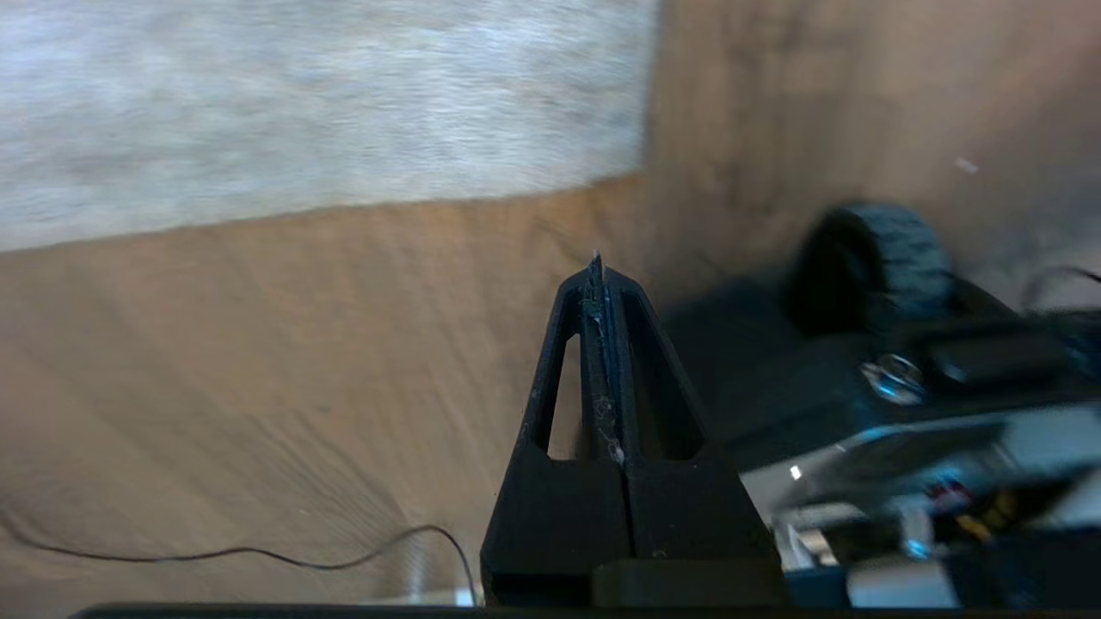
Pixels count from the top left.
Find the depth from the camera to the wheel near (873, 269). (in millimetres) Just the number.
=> 464
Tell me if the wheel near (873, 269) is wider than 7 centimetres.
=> yes
